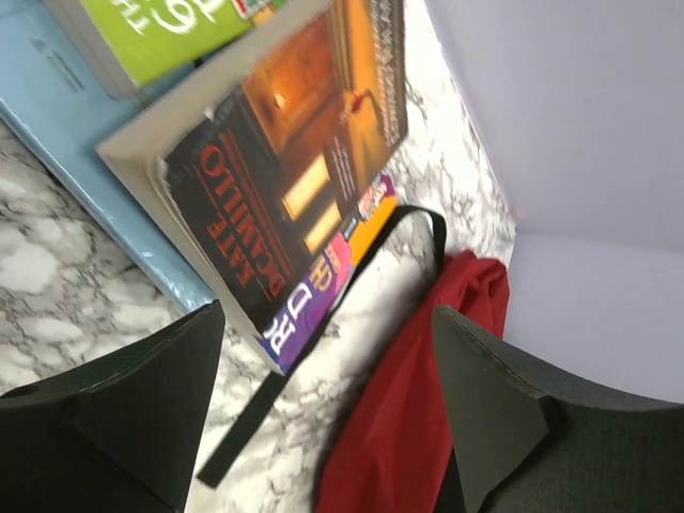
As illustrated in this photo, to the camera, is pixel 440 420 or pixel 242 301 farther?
pixel 440 420

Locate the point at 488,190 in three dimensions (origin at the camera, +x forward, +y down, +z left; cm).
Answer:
(68.2, -11.6, -23.4)

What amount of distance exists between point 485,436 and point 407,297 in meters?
0.401

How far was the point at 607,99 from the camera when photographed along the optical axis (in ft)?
1.477

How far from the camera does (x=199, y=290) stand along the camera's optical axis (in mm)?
212

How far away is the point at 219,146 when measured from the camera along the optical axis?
0.575ft

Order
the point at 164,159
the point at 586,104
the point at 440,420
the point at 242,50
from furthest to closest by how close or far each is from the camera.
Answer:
the point at 586,104
the point at 440,420
the point at 242,50
the point at 164,159

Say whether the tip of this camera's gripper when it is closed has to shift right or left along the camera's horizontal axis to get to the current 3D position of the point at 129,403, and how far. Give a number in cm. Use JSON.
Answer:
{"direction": "left", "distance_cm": 3.7}

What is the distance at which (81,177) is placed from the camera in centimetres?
17.1

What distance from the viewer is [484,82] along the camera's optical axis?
19.43 inches

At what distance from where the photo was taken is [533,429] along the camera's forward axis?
0.070 metres

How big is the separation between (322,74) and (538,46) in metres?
0.307

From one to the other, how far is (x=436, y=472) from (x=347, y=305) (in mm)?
162

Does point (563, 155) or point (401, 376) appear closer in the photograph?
point (401, 376)

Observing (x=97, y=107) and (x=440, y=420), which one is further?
(x=440, y=420)

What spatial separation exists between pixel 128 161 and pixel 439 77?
39.3cm

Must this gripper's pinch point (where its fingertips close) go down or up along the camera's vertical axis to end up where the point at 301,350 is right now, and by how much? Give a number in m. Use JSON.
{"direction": "down", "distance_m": 0.049}

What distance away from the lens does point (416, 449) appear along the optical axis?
1.212 ft

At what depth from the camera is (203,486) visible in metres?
0.280

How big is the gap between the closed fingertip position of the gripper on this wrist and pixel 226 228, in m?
0.072

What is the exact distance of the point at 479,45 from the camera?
44.0 cm

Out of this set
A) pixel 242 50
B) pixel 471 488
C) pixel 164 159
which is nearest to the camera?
pixel 471 488

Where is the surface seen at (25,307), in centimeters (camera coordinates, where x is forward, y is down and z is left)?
(17.7, 1.9, 13.7)

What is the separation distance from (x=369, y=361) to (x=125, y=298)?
0.281m

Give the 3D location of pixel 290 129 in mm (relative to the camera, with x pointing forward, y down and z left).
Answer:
(210, -66, 28)

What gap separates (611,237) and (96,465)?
908 millimetres

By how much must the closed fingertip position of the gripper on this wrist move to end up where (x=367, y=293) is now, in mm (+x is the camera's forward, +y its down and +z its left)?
(265, 12, -28)
